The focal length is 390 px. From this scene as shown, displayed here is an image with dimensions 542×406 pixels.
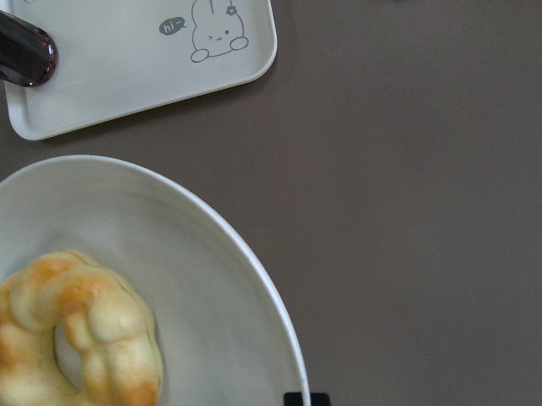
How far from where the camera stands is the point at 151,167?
39.4 centimetres

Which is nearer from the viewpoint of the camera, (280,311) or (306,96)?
(280,311)

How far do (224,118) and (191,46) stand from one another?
0.263 feet

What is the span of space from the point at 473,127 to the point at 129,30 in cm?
34.1

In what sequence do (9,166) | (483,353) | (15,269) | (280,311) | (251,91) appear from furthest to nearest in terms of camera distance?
(9,166) > (251,91) > (483,353) > (15,269) > (280,311)

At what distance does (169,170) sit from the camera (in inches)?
15.31

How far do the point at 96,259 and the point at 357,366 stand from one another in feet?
0.815

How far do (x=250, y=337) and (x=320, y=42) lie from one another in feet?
0.913

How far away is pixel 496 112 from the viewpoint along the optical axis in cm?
31.6

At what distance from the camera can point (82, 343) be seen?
167mm

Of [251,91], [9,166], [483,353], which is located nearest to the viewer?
[483,353]

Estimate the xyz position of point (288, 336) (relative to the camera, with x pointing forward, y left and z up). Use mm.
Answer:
(157, -7, -54)

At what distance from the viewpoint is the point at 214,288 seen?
0.576 feet

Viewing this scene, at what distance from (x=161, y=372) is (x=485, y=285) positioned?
263 millimetres

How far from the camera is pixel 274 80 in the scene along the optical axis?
36.3cm

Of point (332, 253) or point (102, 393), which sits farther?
point (332, 253)

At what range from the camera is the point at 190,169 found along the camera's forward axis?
38.3 cm

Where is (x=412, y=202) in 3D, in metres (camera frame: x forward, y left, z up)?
(0.332, -0.119, -0.001)

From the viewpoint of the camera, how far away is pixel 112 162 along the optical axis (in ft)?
0.600

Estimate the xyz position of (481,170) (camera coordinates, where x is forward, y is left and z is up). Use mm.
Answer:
(319, -170, 26)

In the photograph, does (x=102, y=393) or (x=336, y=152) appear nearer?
(x=102, y=393)

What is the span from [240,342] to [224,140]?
0.238 metres

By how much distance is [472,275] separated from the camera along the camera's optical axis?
0.320m
